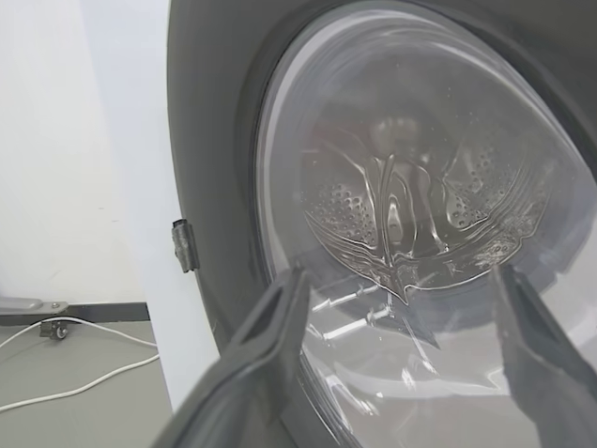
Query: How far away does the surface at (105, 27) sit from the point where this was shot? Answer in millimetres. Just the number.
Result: 424
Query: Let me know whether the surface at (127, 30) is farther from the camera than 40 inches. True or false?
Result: false
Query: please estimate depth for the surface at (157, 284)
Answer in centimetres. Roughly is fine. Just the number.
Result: 50
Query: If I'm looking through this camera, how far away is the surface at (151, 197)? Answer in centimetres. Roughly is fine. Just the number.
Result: 47
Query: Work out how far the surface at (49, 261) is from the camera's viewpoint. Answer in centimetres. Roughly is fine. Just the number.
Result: 121
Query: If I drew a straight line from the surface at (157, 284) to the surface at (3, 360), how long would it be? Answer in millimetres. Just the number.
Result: 860
